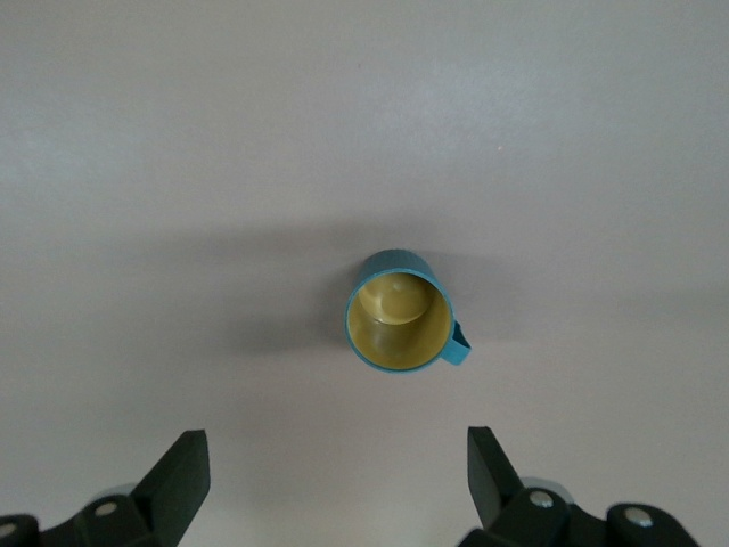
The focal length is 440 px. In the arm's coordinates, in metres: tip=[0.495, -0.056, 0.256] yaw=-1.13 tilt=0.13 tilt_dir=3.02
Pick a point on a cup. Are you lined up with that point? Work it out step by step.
Cup: at (401, 325)
Spot straight below the gripper: (371, 280)
Offset right in the picture ≈ 0.028 m
Offset up in the picture ≈ -0.043 m
Picture right, in the arm's axes = (cos(yaw), sin(yaw)) = (cos(-1.13), sin(-1.13)) = (0.427, -0.904)
Picture up, in the arm's axes = (-sin(yaw), cos(yaw)) = (0.904, 0.427)
Move = offset right × picture right + offset up × picture up = 0.028 × (0.427, -0.904) + (-0.043) × (0.904, 0.427) = (-0.027, -0.044) m
New position = tip + move = (0.495, -0.056) + (-0.027, -0.044) = (0.468, -0.100) m
Length of the move = √((-0.027)² + (-0.044)²) = 0.052 m
Lined up (within 0.02 m)? 0.052 ≥ 0.02, so no
